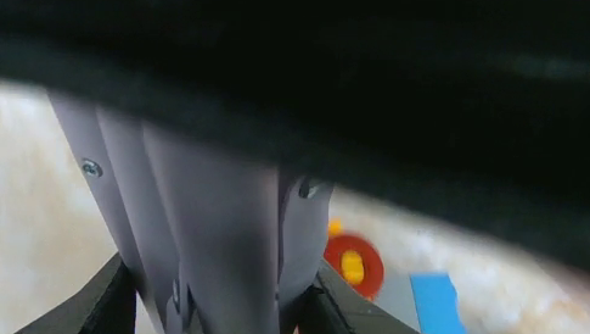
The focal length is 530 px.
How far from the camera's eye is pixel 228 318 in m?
0.104

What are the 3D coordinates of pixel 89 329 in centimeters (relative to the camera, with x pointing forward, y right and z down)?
(8.4, -3.5, 2.8)

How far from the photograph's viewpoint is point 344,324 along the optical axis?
9.5 centimetres

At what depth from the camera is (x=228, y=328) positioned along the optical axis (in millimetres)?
105

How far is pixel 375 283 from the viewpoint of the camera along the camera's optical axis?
0.196 metres

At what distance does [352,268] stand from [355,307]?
9.0 centimetres

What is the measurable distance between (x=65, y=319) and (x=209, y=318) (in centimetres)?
2.9

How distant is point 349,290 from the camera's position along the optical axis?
0.371ft

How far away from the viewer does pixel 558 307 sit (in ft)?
0.898

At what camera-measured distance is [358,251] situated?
0.642 ft

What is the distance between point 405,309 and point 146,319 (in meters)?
0.110

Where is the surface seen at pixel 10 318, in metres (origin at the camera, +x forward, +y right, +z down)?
(0.210, -0.123, 0.066)

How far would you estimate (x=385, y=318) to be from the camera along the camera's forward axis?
0.322ft

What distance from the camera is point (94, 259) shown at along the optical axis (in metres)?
0.228

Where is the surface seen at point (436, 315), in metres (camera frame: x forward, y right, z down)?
(0.214, 0.055, 0.059)
